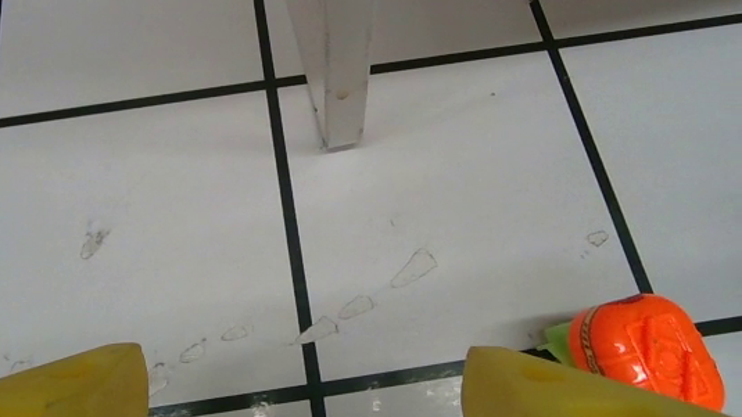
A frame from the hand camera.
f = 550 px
### Is the orange-topped toy located at (638, 341) on the left or right of the gripper as seen in the photo?
Right.

